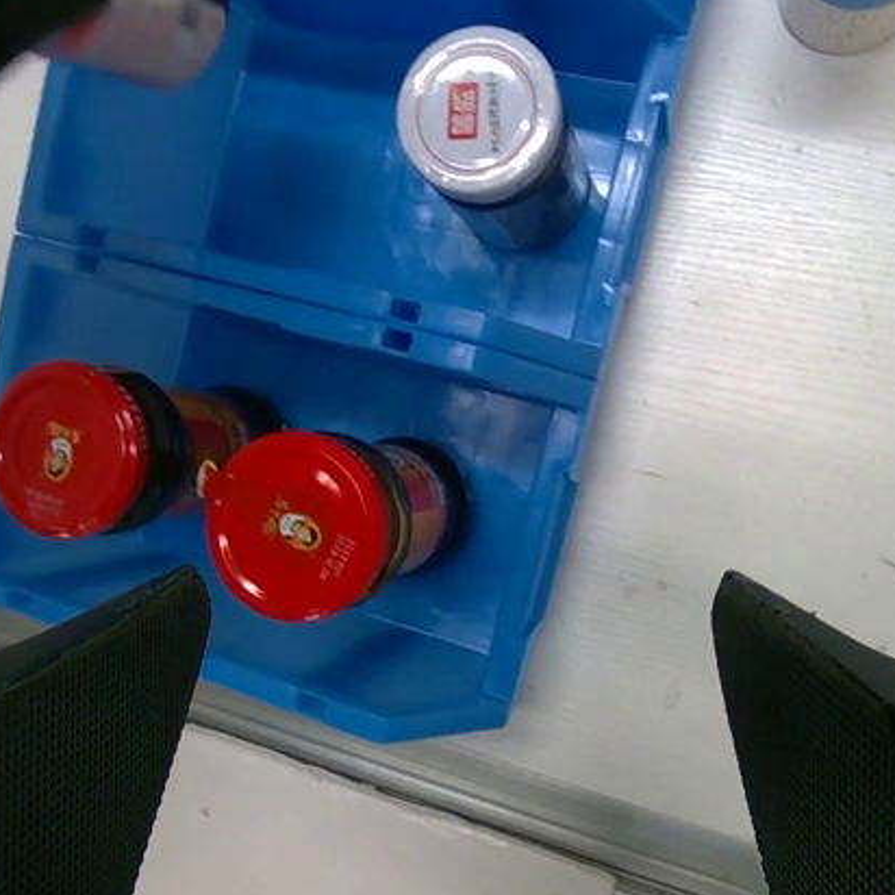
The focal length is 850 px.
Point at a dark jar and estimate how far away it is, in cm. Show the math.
Location: (98, 448)
Edge pixels: (120, 531), (143, 374)
Size in the image = √((143 - 120)² + (531 - 374)²) = 159 px
Actual size ≈ 6.0 cm
Depth = focal length · actual size / size in the image = 850 · 6.0 / 159 = 32.1 cm
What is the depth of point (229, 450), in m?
0.37
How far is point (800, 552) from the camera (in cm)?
38.5
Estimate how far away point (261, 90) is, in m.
0.43
